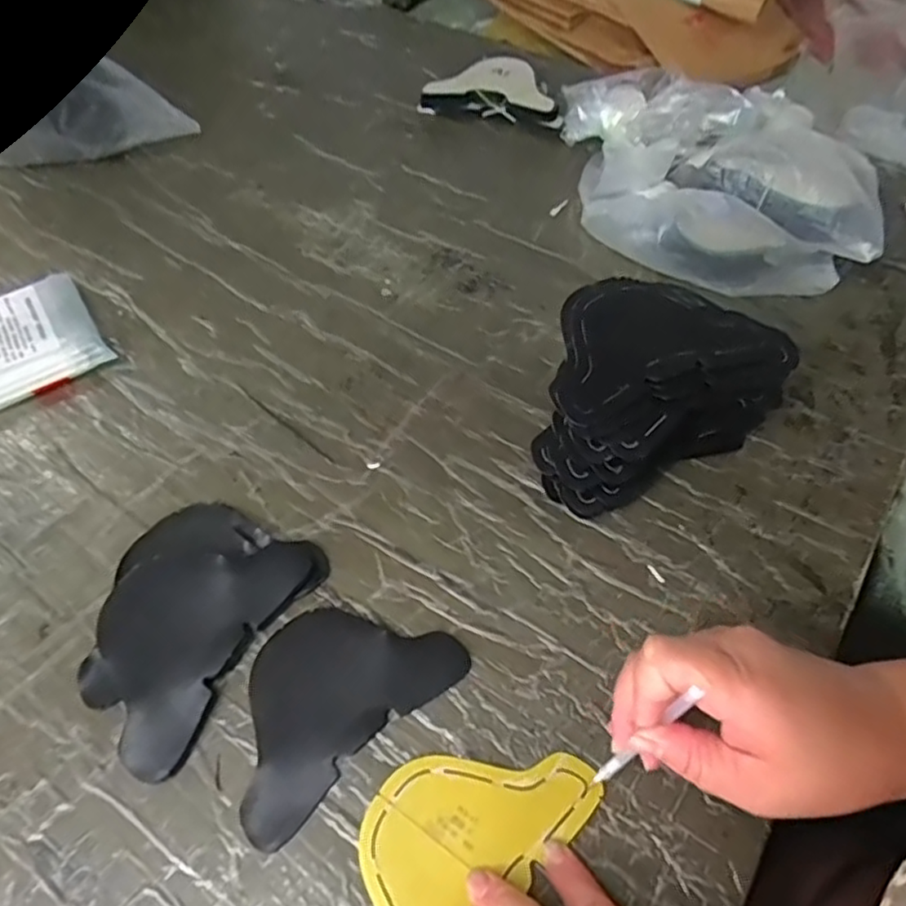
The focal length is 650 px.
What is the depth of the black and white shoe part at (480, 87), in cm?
69.5
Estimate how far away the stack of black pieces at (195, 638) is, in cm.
39.3
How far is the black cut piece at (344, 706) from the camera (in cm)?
37.4
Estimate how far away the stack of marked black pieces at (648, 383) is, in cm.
43.9
